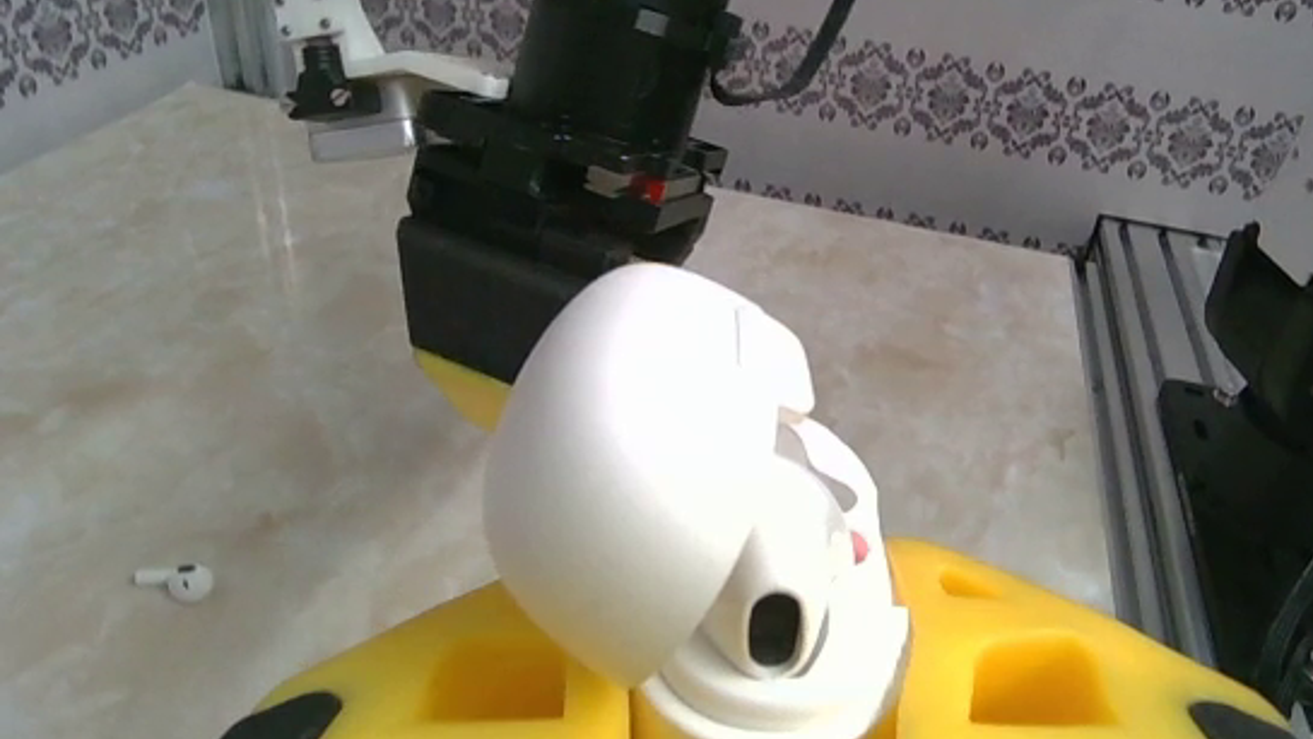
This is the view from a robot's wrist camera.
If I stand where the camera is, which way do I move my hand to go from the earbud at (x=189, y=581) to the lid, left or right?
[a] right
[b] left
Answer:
a
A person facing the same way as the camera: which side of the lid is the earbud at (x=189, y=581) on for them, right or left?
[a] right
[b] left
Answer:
b
